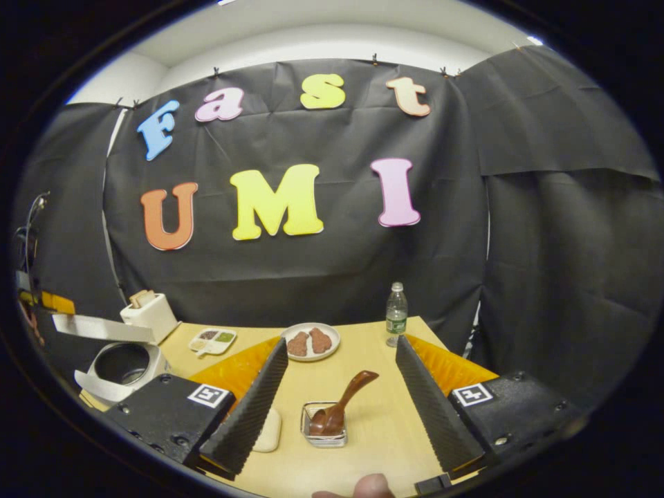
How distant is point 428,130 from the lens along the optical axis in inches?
31.96

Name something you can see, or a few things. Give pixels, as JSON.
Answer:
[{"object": "water bottle", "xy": [396, 315]}, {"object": "white rice cooker", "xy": [119, 366]}, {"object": "small wire chopstick holder", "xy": [327, 442]}, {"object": "rice container", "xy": [269, 429]}]

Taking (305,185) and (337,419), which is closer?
(337,419)

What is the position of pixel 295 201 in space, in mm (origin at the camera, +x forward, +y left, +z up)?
(833, 140, 207)

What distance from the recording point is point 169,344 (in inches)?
22.81

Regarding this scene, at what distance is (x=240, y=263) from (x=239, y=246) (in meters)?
0.08

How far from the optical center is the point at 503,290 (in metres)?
0.75

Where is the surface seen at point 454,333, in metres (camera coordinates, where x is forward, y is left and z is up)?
(0.931, -0.617, -0.487)

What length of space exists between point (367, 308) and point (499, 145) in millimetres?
1021

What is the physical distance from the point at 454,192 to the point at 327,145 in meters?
0.60

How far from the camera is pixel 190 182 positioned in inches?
30.04

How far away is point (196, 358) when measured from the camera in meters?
0.53

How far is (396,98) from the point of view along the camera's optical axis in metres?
0.80

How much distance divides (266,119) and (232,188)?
0.38 m

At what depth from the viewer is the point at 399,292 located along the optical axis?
0.57 metres

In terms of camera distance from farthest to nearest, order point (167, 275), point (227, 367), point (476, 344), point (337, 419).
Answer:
1. point (476, 344)
2. point (167, 275)
3. point (337, 419)
4. point (227, 367)

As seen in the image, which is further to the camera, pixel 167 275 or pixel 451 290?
pixel 451 290

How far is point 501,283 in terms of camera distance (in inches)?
29.81
